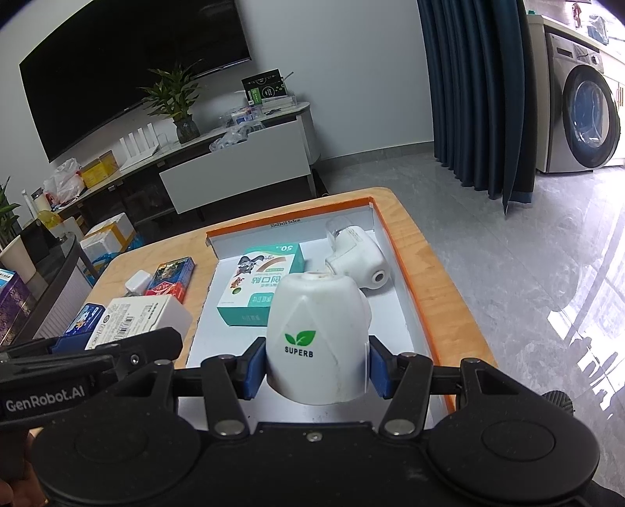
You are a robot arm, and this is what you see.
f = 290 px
Input: How far into the scene is the lid at (410, 288), counting from the camera?
Options: 25 in | 15 in | 9 in
Output: 9 in
Input: The surface at (534, 154) or the white plug-in vaporizer at (358, 257): which one is farther away from the camera?
Options: the surface at (534, 154) | the white plug-in vaporizer at (358, 257)
Output: the surface at (534, 154)
Input: Please estimate how far the surface at (427, 148) lies from the white plug-in vaporizer at (358, 257).
Options: 132 in | 63 in
Output: 63 in
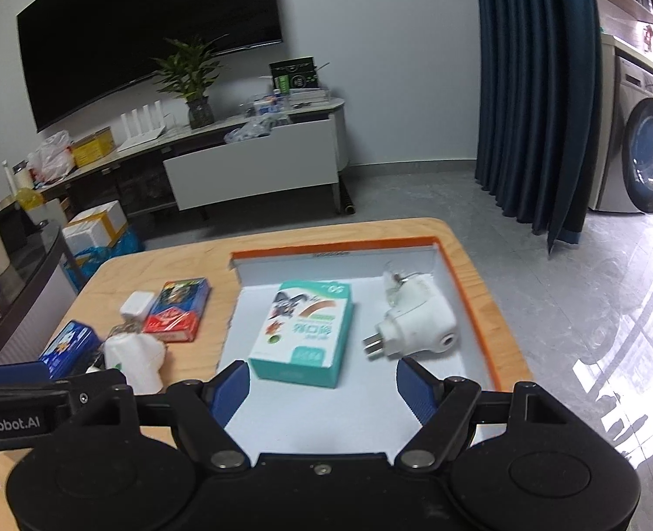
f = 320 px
Input: How far into the scene is the orange-rimmed tray at (465, 295), counting from the camera?
Options: 6 in | 10 in | 4 in | 17 in
Output: 10 in
Input: The teal box at (302, 331) or the surface at (194, 116): which one is farther away from the camera?
Options: the surface at (194, 116) | the teal box at (302, 331)
Output: the surface at (194, 116)
Input: Please estimate how far the orange-rimmed tray at (465, 295) lies from the teal box at (302, 331).
Options: 9 in | 6 in | 2 in | 3 in
Output: 6 in
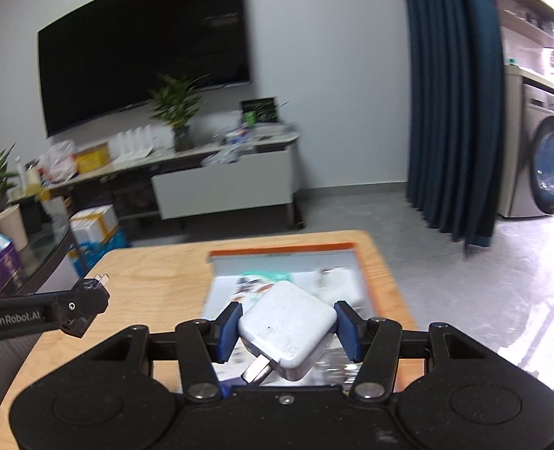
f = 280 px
Input: How far into the scene is the white charger at (287, 325), counting from the camera?
Options: 5 in | 7 in
Output: 5 in
Input: The surface at (261, 201) or the surface at (387, 130): which one is farther away from the camera?
Options: the surface at (387, 130) | the surface at (261, 201)
Output: the surface at (387, 130)
Input: Please estimate how far the surface at (387, 130) lies from the white charger at (287, 325).
Options: 66 in | 116 in
Output: 66 in
